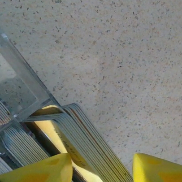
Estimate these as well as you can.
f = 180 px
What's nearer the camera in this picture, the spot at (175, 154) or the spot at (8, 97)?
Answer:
the spot at (8, 97)
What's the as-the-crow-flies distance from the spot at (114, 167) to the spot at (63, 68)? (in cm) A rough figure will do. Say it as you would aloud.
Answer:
fourteen centimetres
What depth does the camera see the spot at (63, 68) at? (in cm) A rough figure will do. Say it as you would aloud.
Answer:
twenty centimetres
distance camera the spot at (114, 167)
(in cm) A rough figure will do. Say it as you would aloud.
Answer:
nine centimetres
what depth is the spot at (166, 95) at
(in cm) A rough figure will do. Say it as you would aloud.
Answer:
twenty-five centimetres
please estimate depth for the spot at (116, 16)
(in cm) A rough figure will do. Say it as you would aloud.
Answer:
twenty-two centimetres
